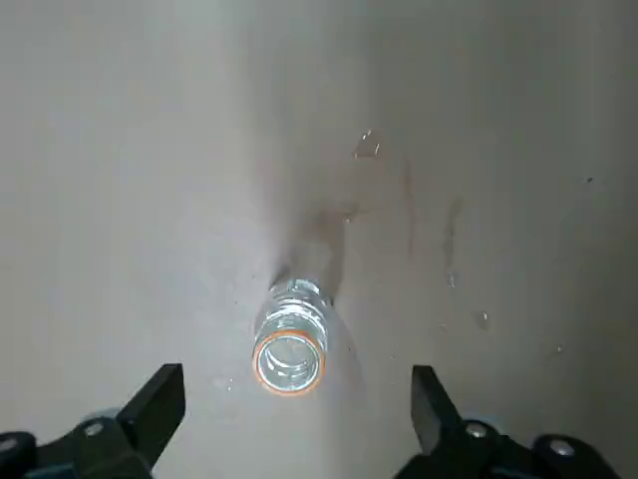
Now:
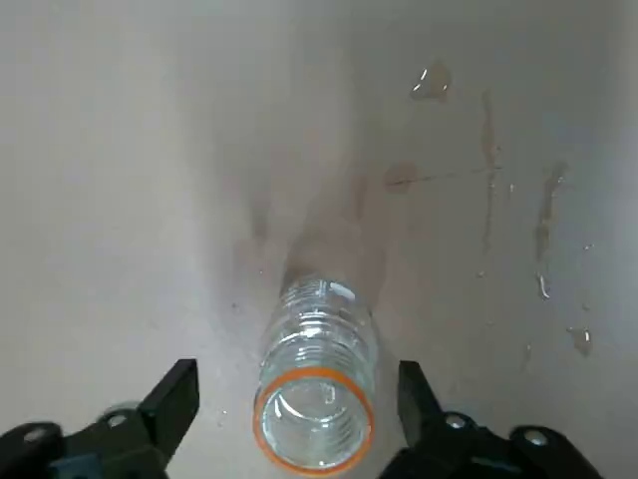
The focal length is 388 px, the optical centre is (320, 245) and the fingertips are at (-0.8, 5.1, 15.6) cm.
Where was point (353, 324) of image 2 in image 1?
[314, 307]
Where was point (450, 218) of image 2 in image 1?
[384, 236]
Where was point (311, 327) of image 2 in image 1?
[287, 308]
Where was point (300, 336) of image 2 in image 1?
[280, 314]
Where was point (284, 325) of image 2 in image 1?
[270, 309]
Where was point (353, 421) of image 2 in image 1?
[311, 363]
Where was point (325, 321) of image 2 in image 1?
[297, 306]
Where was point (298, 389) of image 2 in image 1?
[277, 345]
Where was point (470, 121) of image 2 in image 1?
[394, 172]
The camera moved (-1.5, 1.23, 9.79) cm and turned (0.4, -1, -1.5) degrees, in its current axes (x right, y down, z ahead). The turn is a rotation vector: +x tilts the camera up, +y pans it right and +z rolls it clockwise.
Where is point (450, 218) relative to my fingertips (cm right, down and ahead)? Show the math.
Same point in image 1: (384, 236)
Lens distortion: small
Corrected for the turn = (384, 236) rotated by (-0.4, 1, 1.5) degrees = (391, 240)
Disparity in x = 391 - 450 = -59 px
Pixels from centre = 391 - 320 = 71 px
Depth = (focal length × move right - pixels from centre × move ahead) / disparity = (388 × (-1.5) - 71 × 9.79) / (-59) = (-582 - 695.09) / (-59) = -1277.09 / (-59) = 21.6 cm
Right of the camera = (x - centre x) × depth / focal length = (450 - 320) × 21.6 / 388 = 7.2 cm
Down from the camera = (y - centre y) × depth / focal length = (218 - 245) × 21.6 / 388 = -1.5 cm
Offset = (right, down, depth) - fingertips = (7.2, -1.5, 21.6) - (-0.8, 5.1, 15.6) = (8.0, -6.6, 6.0) cm
If I closed now, would that point be between the fingertips? no
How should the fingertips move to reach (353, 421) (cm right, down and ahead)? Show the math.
Same point in image 1: (311, 363)
Lens distortion: small
Corrected for the turn = (311, 363) rotated by (-0.4, 1, 1.5) degrees = (315, 366)
Disparity in y = 366 - 421 = -55 px
Pixels from centre = 366 - 245 = 121 px
Depth = (focal length × move down - pixels from centre × move ahead) / disparity = (388 × 1.23 - 121 × 9.79) / (-55) = (477.24 - 1184.59) / (-55) = -707.35 / (-55) = 12.9 cm
Right of the camera = (x - centre x) × depth / focal length = (353 - 320) × 12.9 / 388 = 1.1 cm
Down from the camera = (y - centre y) × depth / focal length = (421 - 245) × 12.9 / 388 = 5.9 cm
Offset = (right, down, depth) - fingertips = (1.1, 5.9, 12.9) - (-0.8, 5.1, 15.6) = (1.9, 0.8, -2.7) cm
If I closed now, would that point be between the fingertips? maybe
